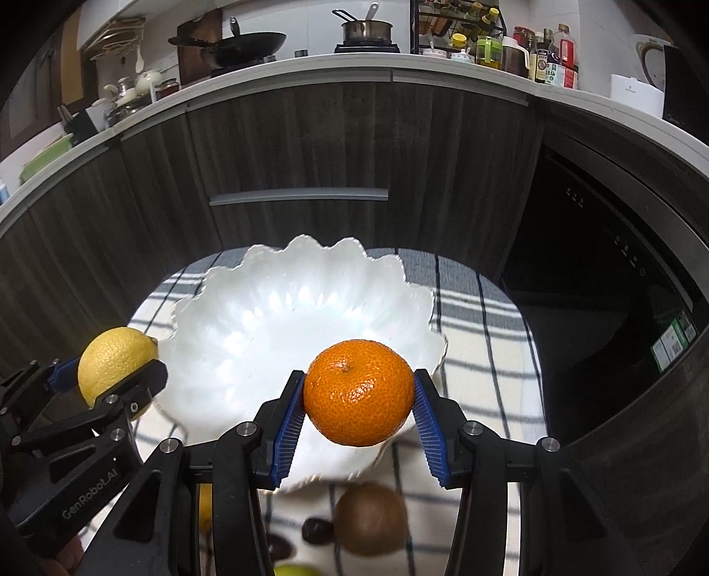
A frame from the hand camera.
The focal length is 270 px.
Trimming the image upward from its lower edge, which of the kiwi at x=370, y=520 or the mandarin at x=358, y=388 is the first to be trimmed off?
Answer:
the kiwi
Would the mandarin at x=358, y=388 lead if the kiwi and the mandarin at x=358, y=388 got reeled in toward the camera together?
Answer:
yes
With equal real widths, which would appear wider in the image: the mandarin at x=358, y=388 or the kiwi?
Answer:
the mandarin
